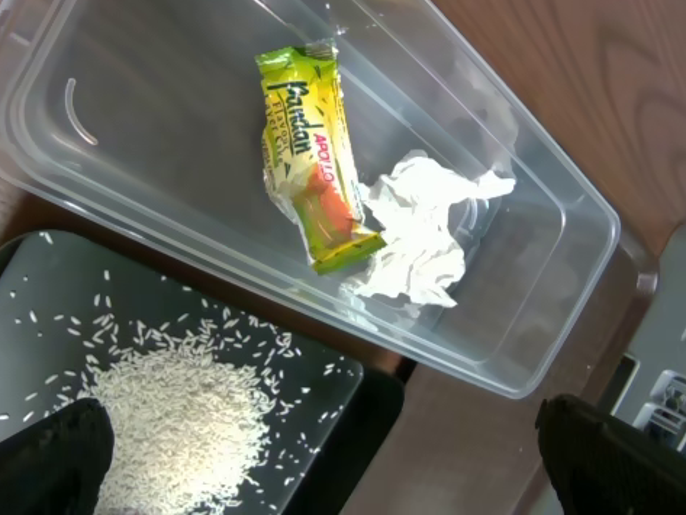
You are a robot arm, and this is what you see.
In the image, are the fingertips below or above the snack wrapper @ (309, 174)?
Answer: below
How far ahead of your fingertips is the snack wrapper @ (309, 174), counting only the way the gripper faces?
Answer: approx. 191 millimeters
